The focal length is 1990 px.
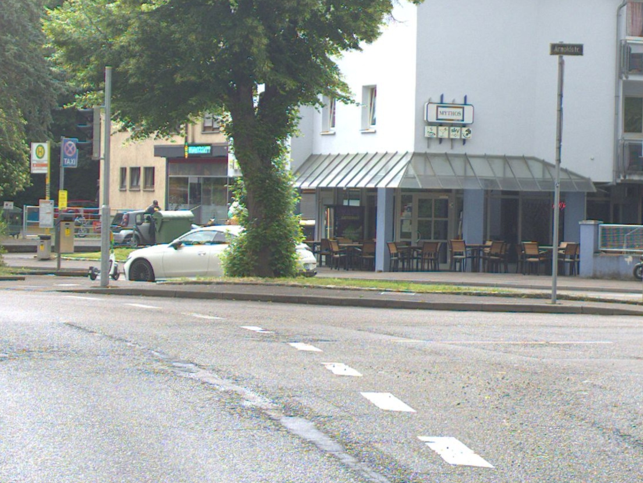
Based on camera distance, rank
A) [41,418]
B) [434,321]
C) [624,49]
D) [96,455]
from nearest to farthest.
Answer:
[96,455], [41,418], [434,321], [624,49]

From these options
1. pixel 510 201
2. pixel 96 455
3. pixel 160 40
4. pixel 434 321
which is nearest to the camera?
pixel 96 455

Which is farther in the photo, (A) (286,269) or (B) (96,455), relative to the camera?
(A) (286,269)

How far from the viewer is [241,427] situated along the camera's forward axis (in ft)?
44.3

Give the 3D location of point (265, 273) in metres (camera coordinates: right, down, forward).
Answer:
(-1.08, 0.61, 38.09)

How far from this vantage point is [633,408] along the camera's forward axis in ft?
51.3

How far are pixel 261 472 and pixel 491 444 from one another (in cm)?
213

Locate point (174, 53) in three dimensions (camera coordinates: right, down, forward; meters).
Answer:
(-2.74, -3.46, 37.10)

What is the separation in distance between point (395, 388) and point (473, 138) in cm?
3990

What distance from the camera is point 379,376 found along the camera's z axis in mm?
17876

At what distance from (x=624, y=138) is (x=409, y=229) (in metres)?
6.72

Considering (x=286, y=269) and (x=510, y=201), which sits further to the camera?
(x=510, y=201)

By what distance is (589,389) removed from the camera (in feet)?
57.1

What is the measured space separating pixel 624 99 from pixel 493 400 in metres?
42.4

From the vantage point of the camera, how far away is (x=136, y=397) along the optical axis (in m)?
15.6

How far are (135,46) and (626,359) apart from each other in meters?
17.8

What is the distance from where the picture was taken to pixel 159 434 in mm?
13052

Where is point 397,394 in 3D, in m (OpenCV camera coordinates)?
(0.61, 1.22, 16.04)

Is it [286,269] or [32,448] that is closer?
[32,448]

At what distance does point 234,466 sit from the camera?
11.4 m

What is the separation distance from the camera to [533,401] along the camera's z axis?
1601 cm

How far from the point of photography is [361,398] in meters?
15.8

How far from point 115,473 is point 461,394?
5834mm
